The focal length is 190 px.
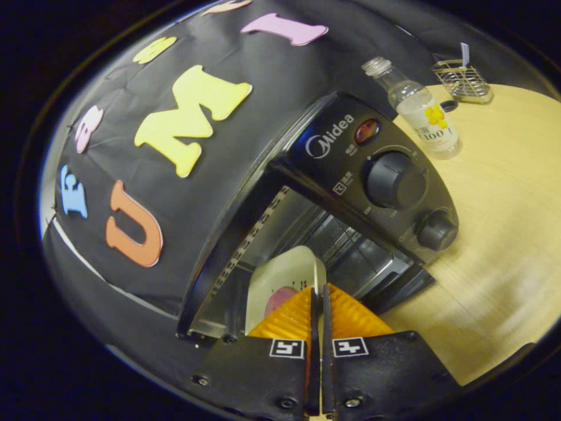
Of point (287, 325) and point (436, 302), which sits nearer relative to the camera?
point (287, 325)

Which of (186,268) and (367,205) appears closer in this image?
(367,205)

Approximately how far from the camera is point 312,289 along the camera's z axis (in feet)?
0.42

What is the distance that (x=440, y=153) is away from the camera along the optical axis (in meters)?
0.19

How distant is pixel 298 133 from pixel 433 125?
213 mm

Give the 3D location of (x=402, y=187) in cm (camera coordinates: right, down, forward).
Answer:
(6.1, -1.4, 8.0)

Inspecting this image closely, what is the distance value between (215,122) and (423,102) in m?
0.51

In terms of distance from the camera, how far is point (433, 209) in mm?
105

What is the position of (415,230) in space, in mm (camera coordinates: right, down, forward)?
(96, 16, 110)

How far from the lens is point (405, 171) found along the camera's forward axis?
0.08 metres

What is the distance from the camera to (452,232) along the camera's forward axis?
92mm

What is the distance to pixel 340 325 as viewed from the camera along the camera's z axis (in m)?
0.08

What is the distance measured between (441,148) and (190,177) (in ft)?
1.99

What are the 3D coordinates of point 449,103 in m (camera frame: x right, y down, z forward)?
(0.341, -0.275, 0.208)

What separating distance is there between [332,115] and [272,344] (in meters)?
0.12

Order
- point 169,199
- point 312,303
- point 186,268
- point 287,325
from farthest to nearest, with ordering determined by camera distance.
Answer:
1. point 186,268
2. point 169,199
3. point 312,303
4. point 287,325

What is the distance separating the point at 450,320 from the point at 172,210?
2.297 feet

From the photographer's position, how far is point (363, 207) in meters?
0.10

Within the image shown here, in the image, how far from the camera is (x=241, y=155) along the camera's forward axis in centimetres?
50.4

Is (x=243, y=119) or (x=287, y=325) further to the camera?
(x=243, y=119)

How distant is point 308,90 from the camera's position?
430 millimetres

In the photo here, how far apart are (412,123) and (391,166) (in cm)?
19.5

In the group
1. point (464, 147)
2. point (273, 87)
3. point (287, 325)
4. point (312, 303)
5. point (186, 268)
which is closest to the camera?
point (287, 325)
